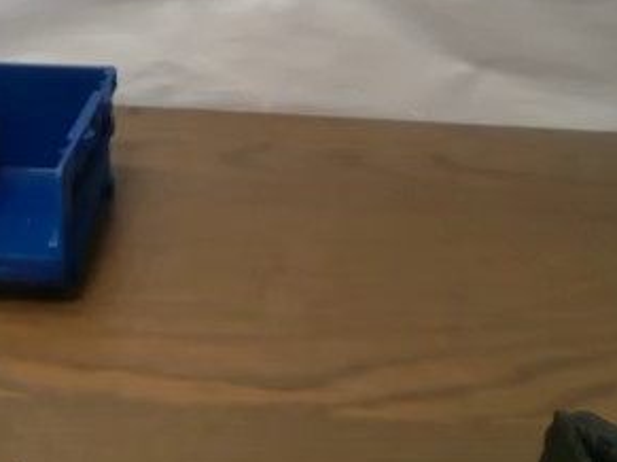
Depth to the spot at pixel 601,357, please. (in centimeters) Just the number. 39.1
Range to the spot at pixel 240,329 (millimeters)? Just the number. 371
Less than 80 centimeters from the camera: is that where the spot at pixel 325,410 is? Yes.
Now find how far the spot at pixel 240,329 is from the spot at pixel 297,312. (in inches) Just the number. 1.4
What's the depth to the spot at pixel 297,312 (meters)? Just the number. 0.389
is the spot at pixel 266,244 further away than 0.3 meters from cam Yes.
